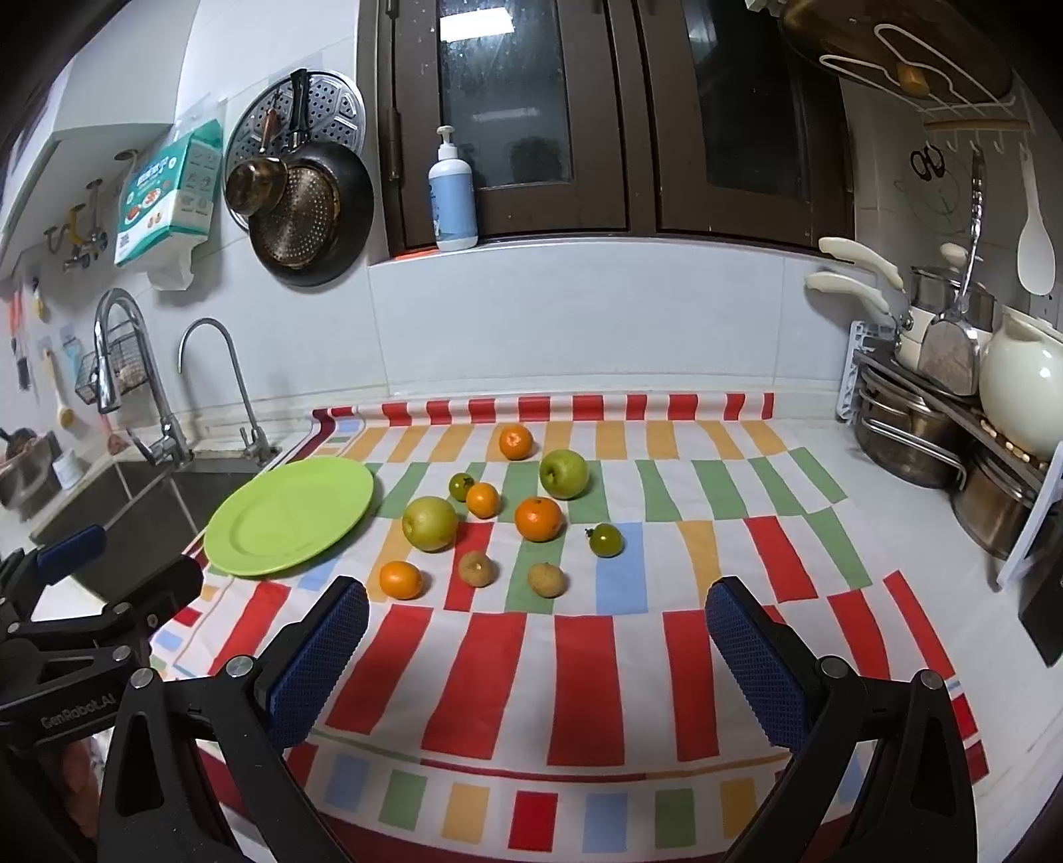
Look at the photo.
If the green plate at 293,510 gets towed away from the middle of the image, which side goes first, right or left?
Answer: Left
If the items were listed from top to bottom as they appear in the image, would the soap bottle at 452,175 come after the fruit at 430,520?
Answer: No
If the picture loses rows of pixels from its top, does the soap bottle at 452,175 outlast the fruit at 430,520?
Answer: No
